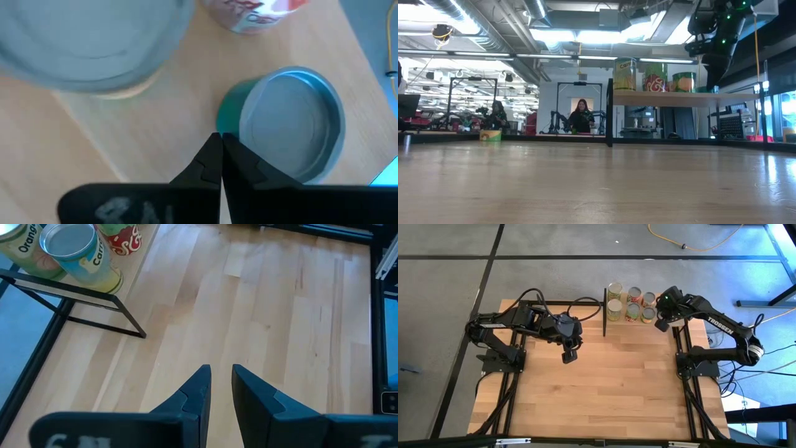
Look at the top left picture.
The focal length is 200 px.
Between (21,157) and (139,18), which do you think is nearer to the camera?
(139,18)

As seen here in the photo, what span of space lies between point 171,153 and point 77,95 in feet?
0.58

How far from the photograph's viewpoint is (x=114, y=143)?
0.367ft

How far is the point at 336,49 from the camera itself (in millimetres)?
154

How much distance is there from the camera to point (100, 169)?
0.802 feet

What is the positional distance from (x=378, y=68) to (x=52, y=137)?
6.486ft

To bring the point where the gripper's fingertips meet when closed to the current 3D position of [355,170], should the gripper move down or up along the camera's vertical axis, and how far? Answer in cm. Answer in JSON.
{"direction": "down", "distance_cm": 2.8}

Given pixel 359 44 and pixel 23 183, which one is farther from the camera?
pixel 23 183

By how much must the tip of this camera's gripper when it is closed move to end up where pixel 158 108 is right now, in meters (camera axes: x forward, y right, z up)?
(0.010, -0.034, 0.021)

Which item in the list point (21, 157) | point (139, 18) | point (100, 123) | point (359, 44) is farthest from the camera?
point (21, 157)

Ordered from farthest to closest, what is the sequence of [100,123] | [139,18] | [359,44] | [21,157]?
[21,157]
[359,44]
[100,123]
[139,18]

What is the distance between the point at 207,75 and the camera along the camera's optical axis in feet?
0.42

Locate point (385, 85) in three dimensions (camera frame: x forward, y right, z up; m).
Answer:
(1.491, 1.396, 0.200)

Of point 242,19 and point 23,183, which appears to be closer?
point 242,19

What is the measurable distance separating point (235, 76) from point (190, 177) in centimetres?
8.7

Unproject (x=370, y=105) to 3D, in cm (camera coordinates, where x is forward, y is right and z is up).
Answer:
(16.3, 14.0, 0.5)

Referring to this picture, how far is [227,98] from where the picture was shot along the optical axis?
0.13 meters

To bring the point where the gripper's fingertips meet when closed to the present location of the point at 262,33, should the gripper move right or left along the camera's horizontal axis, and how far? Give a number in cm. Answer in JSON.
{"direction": "right", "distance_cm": 3.3}

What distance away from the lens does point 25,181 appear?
224 millimetres

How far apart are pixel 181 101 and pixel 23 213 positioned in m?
0.24

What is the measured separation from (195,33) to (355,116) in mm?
142

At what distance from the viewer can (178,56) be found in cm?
12.3

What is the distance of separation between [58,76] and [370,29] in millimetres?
1994

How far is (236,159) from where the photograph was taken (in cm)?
7.6

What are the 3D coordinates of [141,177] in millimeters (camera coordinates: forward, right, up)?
(116, -33, -37)

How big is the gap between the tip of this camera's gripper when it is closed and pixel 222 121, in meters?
0.02

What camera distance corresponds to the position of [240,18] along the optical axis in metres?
0.12
